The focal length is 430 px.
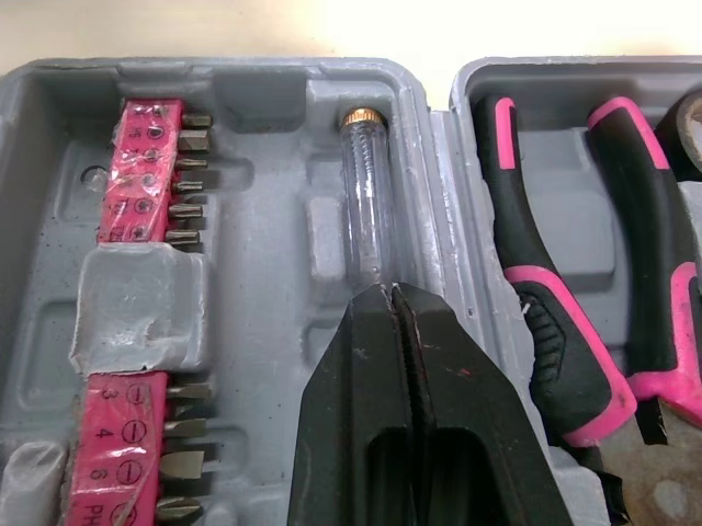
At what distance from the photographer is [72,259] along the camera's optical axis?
0.108m

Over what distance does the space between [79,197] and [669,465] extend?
15.7cm

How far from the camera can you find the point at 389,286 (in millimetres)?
103

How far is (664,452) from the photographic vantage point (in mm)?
91

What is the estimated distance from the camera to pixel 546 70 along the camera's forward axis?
0.128 meters

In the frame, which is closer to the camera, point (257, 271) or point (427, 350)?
point (427, 350)

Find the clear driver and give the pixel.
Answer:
[368, 198]

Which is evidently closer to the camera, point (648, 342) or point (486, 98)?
point (648, 342)

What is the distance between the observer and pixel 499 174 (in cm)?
11.3

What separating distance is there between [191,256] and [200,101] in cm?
4.9

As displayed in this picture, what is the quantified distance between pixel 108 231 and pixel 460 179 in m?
0.088

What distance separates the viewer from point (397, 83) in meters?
0.117

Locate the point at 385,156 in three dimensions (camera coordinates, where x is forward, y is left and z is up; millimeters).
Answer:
(115, -9, 29)

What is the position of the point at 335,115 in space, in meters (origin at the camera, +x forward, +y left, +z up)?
(0.121, 0.005, 0.042)

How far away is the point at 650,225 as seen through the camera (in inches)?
4.33

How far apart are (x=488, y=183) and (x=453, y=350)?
0.060 metres

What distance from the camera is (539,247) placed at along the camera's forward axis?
107 millimetres

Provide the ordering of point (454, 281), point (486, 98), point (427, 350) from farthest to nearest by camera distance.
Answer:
point (486, 98)
point (454, 281)
point (427, 350)
